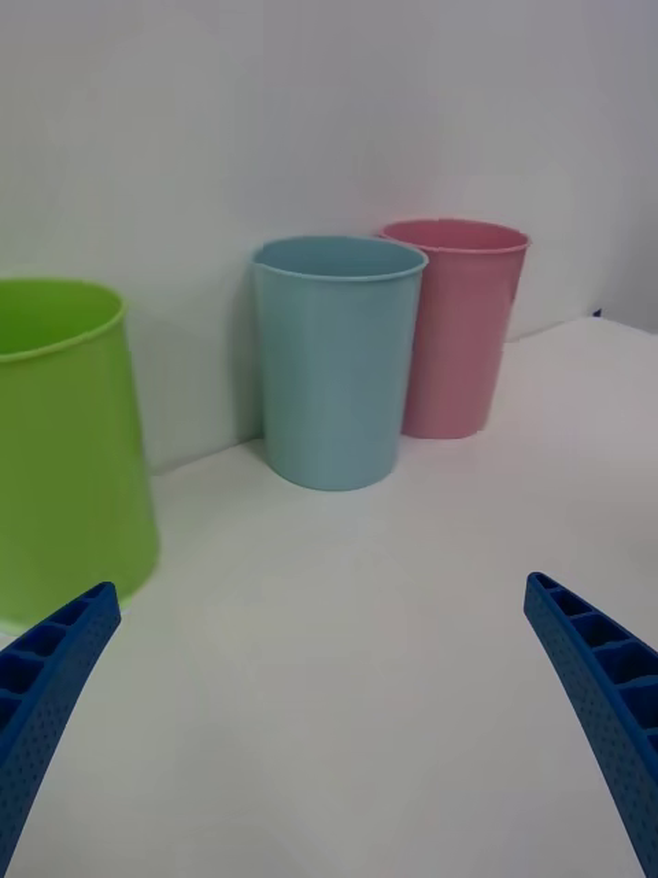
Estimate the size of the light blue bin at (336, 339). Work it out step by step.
Real size ≈ 26.2 cm
Opposite edges: (340, 238), (340, 489)
Size in pixels = 489 - 238 = 251 px
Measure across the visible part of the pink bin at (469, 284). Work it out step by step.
Real size ≈ 25.6 cm
Opposite edges: (453, 220), (477, 430)
Size in pixels = sqrt((477 - 453)^2 + (430 - 220)^2) = 211 px
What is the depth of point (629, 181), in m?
0.900
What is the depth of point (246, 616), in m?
0.432
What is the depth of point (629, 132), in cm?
83.4
